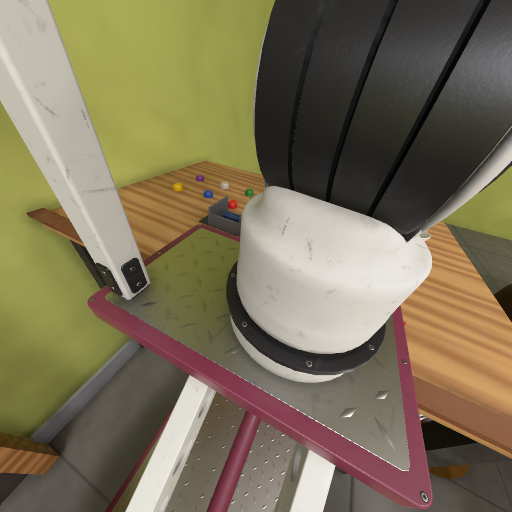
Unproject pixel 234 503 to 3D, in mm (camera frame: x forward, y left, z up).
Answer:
(544, 61, -700)

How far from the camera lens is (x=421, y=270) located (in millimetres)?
118

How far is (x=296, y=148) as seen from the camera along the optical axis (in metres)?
0.09

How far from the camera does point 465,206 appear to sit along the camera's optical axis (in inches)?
101.35

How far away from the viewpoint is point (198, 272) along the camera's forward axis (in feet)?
0.88

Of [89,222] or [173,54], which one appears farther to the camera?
[173,54]

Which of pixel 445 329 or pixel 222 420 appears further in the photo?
pixel 222 420

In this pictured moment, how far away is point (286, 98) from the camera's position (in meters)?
0.08

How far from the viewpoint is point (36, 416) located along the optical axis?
745mm

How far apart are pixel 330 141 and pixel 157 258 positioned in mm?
270

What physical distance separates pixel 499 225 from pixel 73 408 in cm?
445.7

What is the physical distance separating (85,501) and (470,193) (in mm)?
1243

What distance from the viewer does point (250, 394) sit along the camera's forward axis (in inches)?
6.56

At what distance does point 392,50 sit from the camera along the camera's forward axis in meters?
0.06

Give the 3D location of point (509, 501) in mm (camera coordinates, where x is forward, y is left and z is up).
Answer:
(766, -1010, -978)

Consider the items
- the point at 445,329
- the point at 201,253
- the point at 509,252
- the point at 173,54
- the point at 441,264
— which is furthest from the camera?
the point at 509,252

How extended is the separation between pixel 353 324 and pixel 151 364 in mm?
1185

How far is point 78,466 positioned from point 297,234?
1.22m

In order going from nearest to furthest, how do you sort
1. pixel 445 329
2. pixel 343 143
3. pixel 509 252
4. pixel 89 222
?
pixel 343 143 < pixel 89 222 < pixel 445 329 < pixel 509 252

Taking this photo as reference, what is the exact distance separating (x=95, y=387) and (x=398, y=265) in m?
1.26

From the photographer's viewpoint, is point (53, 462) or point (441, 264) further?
point (53, 462)

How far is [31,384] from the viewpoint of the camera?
0.69m

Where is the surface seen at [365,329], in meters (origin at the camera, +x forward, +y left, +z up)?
(0.134, -0.076, -0.051)
